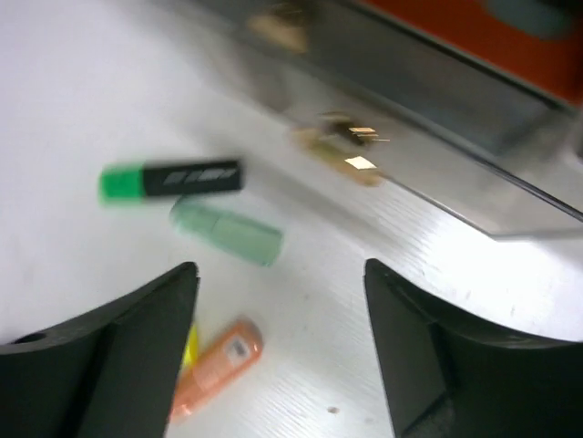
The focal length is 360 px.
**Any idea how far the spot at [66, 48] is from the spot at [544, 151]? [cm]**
34.9

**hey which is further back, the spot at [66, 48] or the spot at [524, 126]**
spot at [66, 48]

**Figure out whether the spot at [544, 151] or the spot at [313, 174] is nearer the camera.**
spot at [544, 151]

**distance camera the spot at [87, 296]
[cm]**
26.8

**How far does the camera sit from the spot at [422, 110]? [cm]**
24.6

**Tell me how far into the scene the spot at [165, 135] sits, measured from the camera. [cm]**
27.4

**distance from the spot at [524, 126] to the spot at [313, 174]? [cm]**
13.1

